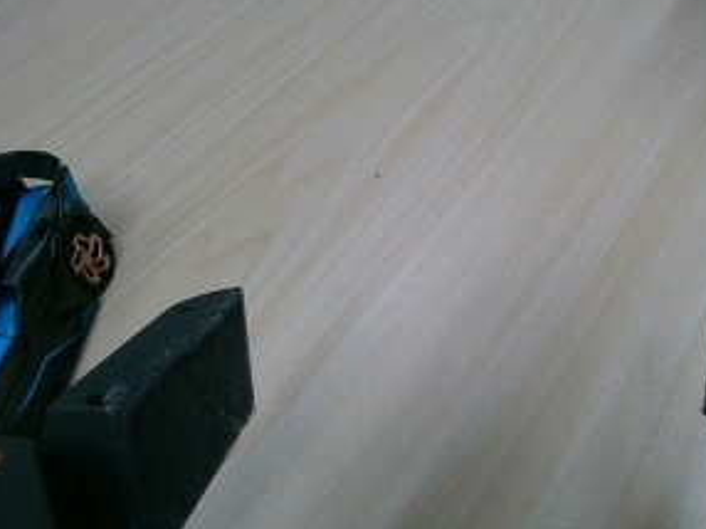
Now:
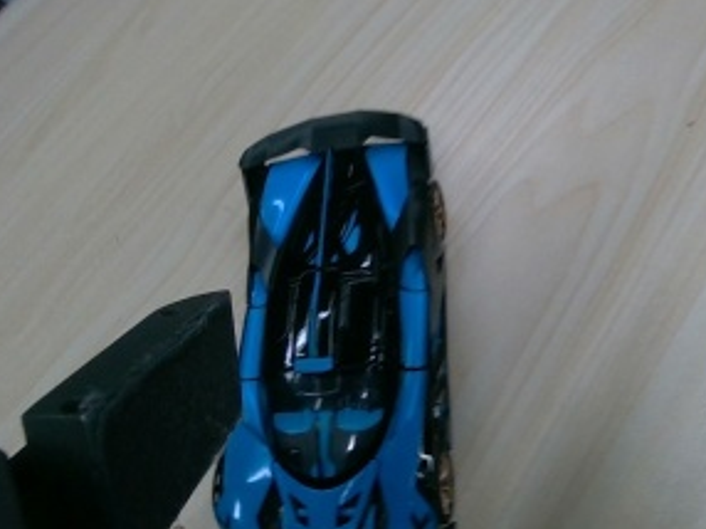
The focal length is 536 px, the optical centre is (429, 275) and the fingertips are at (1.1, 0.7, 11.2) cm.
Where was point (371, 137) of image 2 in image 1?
[23, 178]
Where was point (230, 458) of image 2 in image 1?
out of view
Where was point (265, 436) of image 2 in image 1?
out of view
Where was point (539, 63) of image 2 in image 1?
[257, 122]
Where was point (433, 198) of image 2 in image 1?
[76, 242]
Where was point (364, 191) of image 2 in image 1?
out of view
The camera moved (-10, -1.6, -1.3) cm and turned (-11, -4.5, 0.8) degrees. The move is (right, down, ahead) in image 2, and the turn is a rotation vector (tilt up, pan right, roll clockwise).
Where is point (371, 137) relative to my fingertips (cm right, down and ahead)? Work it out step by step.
Match in image 1: (23, 178)
Lens distortion: small
Corrected for the turn = (23, 178) rotated by (11, 4.5, -0.8) degrees = (65, 81)
Parallax in x = 65 − 371 = -306 px
Pixels from centre = 65 − 429 = -364 px
Depth = (focal length × move right − pixels from centre × move ahead) ÷ parallax = (536 × (-10) − (-364) × (-1.3)) ÷ (-306) = (-5360 − 473.2) ÷ (-306) = -5833.2 ÷ (-306) = 19.1 cm
Right of the camera = (x − centre x) × depth ÷ focal length = (371 − 429) × 19.1 ÷ 536 = -2.1 cm
Down from the camera = (y − centre y) × depth ÷ focal length = (137 − 275) × 19.1 ÷ 536 = -4.9 cm
Offset = (right, down, depth) − fingertips = (-2.1, -4.9, 19.1) − (1.1, 0.7, 11.2) = (-3.2, -5.6, 7.9) cm
Between the fingers? no
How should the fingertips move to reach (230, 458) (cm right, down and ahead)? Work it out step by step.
Match in image 1: out of view, so can't triangulate
Depth by eye ≈ 15.2 cm
Right of the camera = (x − centre x) × depth ÷ focal length = (230 − 429) × 15.2 ÷ 536 = -5.6 cm
Down from the camera = (y − centre y) × depth ÷ focal length = (458 − 275) × 15.2 ÷ 536 = 5.2 cm
Offset = (right, down, depth) − fingertips = (-5.6, 5.2, 15.2) − (1.1, 0.7, 11.2) = (-6.7, 4.5, 4.0) cm
Between the fingers? no
